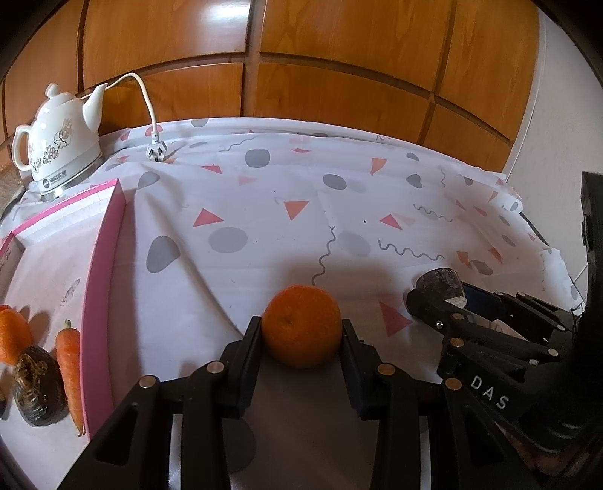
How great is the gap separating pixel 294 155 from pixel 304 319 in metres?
0.238

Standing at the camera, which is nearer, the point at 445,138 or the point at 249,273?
the point at 249,273

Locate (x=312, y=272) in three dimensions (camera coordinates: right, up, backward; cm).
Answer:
(1.0, -0.7, -16.1)

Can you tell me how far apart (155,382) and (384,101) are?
20.68 inches

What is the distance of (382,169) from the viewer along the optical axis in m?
0.292

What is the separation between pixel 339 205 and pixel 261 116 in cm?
27.8

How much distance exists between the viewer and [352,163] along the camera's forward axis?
0.292 metres

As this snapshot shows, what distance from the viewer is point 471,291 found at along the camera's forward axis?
136mm

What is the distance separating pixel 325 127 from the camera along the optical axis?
1.212ft

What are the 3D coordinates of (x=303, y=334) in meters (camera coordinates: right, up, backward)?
(0.002, -0.031, -0.097)

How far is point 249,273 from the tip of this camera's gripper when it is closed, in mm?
48

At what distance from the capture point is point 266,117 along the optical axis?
1.217 ft

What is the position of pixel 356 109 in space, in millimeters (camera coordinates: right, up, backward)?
(112, 302, -374)

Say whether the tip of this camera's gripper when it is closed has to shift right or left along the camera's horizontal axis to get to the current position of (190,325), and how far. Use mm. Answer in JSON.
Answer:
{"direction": "left", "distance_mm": 58}

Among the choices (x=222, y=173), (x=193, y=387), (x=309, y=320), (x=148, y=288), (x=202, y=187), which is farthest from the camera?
(x=222, y=173)

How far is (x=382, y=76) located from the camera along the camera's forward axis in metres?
0.323

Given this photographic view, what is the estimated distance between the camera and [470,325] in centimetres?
9.1

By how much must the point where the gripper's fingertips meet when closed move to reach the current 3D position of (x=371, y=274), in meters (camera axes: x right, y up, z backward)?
(0.055, 0.026, -0.039)

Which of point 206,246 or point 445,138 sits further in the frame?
point 445,138

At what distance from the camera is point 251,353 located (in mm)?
88

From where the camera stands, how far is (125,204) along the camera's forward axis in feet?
0.570

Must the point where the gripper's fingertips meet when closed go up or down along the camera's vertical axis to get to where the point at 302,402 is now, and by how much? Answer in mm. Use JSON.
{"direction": "down", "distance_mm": 32}

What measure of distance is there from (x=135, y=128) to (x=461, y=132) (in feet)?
2.364

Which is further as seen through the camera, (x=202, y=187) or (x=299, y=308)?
(x=202, y=187)

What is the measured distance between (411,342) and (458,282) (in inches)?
2.11

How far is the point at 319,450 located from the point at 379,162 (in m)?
0.322

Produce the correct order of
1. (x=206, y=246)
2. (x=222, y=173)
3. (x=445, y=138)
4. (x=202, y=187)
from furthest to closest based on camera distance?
1. (x=445, y=138)
2. (x=222, y=173)
3. (x=202, y=187)
4. (x=206, y=246)
